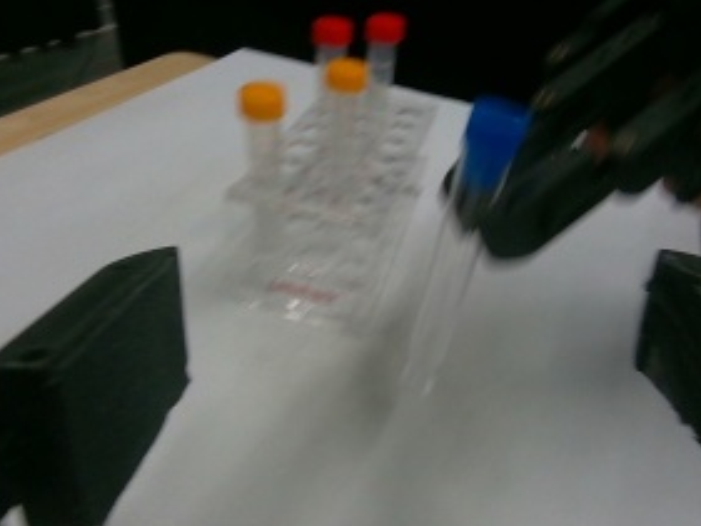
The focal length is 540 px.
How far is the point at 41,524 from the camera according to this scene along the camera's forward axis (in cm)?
6.9

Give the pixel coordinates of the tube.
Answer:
[450,282]

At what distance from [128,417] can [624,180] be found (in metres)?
0.141

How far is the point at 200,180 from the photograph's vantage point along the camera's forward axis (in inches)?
16.01

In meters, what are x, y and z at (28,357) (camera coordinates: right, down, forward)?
(-0.038, 0.011, 0.064)

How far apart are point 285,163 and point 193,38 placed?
1249 millimetres

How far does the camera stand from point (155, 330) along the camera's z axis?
8.4cm

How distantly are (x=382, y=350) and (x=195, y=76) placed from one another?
40.6 cm

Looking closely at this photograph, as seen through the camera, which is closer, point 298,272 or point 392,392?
point 392,392

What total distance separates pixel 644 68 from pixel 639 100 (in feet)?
0.039

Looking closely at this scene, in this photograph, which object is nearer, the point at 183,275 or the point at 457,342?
the point at 457,342

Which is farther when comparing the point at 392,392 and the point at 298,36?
the point at 298,36

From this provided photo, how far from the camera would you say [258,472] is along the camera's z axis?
0.753ft

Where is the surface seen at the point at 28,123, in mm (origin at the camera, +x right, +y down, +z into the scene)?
(-296, -129, 501)

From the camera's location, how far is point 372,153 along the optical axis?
31.2 centimetres

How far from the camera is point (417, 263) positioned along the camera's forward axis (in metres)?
0.348

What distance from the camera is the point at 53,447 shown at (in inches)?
2.57

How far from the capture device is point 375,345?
0.289 meters
